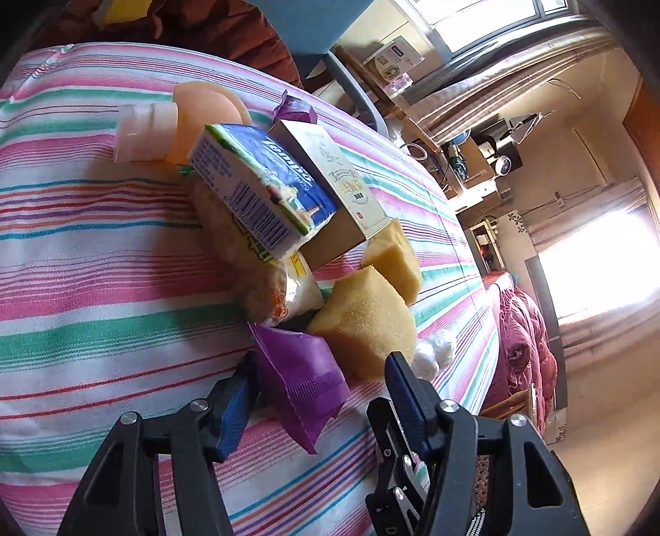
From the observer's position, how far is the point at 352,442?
0.455 ft

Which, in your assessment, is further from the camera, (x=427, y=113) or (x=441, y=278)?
(x=427, y=113)

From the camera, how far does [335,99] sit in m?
1.143

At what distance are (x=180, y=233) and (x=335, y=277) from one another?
11.4cm

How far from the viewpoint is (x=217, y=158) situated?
0.095m

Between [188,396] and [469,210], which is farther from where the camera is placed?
[469,210]

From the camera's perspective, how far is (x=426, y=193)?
487 mm

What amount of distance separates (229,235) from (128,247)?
53 millimetres

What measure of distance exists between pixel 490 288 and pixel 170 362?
1.389m

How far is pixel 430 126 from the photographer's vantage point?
125.7 centimetres

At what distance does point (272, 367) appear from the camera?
9.7 centimetres

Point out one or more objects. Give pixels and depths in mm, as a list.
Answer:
- beige box [334, 181]: 146 mm
- pale bottle [164, 123]: 92 mm
- purple sachet [298, 379]: 99 mm
- Tempo tissue pack [264, 185]: 96 mm

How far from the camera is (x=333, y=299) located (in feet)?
0.469

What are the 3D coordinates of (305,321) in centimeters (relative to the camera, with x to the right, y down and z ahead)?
(-1.1, 1.9, 14.7)

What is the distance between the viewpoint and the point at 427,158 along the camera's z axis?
1471 mm

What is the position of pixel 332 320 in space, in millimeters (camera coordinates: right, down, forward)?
(4, 17, 132)

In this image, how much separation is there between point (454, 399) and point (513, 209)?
2.863 m

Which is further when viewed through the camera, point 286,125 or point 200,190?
point 286,125
